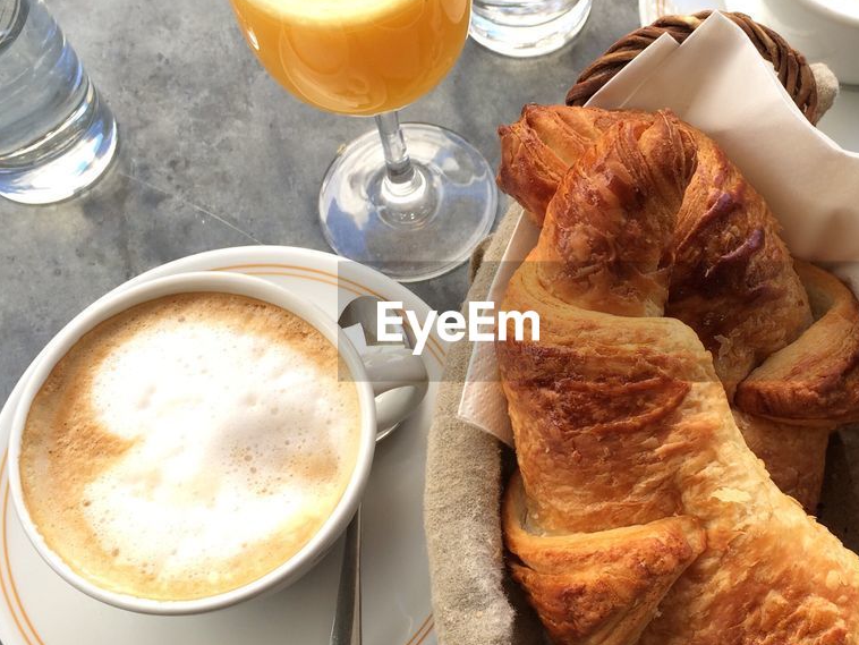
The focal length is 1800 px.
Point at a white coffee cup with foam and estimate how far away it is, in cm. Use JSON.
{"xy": [197, 440], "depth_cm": 52.1}
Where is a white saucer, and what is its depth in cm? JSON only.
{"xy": [244, 642], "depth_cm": 53.2}
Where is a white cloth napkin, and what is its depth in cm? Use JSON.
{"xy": [791, 185], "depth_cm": 51.5}
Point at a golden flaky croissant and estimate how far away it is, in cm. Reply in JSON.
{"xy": [685, 466], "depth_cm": 47.1}
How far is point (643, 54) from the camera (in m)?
0.51
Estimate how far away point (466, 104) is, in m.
0.63
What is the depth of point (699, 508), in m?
0.47
